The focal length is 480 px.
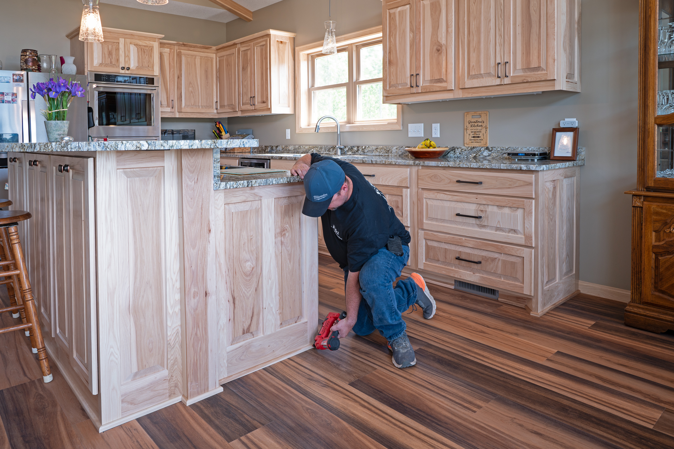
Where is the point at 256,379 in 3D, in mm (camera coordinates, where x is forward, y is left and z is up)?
(2092, 347, -669)

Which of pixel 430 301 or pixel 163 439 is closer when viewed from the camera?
pixel 163 439

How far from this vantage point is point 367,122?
466cm

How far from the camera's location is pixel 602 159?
3078 mm

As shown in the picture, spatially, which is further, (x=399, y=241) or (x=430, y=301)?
(x=430, y=301)

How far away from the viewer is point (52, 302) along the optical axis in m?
2.20

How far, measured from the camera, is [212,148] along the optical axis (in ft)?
5.98

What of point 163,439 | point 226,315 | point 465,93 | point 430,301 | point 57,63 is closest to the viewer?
point 163,439

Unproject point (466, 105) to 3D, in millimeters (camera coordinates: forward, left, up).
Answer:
(3711, -995, 910)

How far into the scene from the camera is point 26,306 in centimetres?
212

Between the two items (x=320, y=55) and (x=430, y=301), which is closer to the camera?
(x=430, y=301)

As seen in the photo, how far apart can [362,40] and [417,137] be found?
45.1 inches

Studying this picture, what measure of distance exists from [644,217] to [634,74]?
0.92 meters

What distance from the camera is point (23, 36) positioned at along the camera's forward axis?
16.1 feet

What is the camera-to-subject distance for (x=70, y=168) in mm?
1778

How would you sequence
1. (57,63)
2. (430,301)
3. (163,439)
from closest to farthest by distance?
(163,439), (430,301), (57,63)

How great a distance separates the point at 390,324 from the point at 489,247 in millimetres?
1116

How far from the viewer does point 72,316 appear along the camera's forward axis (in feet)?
6.39

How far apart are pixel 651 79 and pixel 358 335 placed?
203cm

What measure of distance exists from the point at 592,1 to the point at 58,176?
3.17 m

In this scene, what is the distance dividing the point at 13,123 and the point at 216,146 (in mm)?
3660

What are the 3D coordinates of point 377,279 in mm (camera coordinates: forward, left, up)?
(2199, -183, -249)

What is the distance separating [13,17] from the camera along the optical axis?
4.84 m
